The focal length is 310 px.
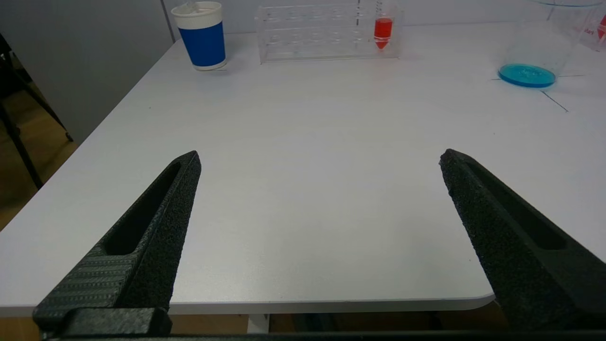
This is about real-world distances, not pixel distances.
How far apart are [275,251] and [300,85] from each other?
0.947 feet

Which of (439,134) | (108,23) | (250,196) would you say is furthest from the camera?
(108,23)

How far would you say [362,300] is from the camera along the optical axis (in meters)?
0.211

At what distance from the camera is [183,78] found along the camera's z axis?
50.2 centimetres

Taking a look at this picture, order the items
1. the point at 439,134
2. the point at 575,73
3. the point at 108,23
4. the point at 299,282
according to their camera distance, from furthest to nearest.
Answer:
the point at 108,23
the point at 575,73
the point at 439,134
the point at 299,282

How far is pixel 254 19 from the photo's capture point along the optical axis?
666 millimetres

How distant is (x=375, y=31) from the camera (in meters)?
0.507

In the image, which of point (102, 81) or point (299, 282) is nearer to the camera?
point (299, 282)

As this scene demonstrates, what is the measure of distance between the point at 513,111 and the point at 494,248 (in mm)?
373

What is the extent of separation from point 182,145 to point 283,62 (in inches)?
10.12

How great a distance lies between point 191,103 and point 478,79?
424 mm

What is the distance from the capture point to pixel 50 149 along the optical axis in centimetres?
169.3

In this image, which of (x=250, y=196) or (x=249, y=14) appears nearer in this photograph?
(x=250, y=196)

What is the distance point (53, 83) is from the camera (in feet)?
2.766

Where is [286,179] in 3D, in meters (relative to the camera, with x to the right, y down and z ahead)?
(-0.014, 0.011, 0.309)

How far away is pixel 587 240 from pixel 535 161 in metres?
0.097

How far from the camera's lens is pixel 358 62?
516mm

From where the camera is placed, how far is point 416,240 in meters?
0.244

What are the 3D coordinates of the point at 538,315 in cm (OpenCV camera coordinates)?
(5.5, 3.4, 7.0)

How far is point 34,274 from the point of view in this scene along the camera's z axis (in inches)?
9.43

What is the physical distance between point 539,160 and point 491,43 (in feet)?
1.150

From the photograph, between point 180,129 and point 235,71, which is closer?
point 180,129

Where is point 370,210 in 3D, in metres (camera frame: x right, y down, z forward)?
(0.063, 0.038, 0.271)
